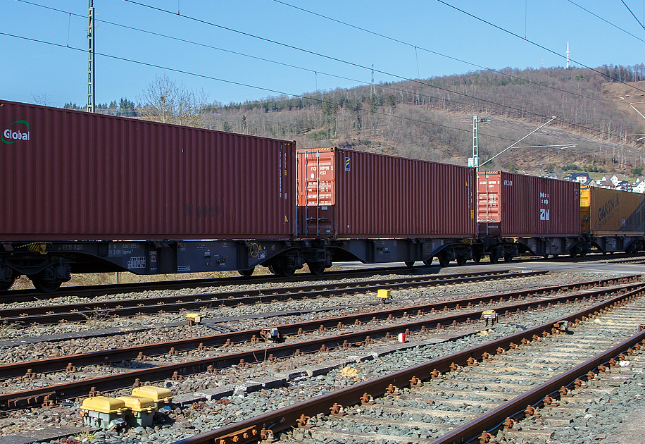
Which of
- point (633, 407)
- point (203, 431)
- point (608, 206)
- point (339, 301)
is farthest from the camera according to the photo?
point (608, 206)

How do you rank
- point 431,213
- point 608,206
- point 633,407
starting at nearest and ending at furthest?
point 633,407 < point 431,213 < point 608,206

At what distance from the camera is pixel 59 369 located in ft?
24.4

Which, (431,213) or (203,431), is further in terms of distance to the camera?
(431,213)

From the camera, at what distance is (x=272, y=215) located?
19.6 m

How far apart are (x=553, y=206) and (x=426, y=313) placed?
2512cm

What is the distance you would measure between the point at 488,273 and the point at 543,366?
15371mm

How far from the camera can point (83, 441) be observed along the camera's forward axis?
5.14 meters

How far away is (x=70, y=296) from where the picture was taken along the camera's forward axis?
573 inches

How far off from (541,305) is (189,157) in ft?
27.9

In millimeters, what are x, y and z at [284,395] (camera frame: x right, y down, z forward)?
(-364, 1613, 6722)

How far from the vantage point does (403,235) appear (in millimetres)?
24760

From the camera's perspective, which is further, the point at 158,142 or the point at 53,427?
the point at 158,142

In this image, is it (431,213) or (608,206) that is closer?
(431,213)

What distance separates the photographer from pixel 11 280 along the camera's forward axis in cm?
1381

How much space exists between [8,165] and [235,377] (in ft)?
26.6

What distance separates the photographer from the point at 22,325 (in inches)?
404

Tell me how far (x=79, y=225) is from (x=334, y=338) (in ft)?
23.9

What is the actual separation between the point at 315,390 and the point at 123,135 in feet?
32.8

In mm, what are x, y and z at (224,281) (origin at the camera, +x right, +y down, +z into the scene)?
(-2704, 1630, 19484)

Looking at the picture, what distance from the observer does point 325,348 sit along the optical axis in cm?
929

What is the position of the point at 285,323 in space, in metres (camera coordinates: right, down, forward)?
(-0.59, 1.60, 11.26)

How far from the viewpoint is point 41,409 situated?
5.97m
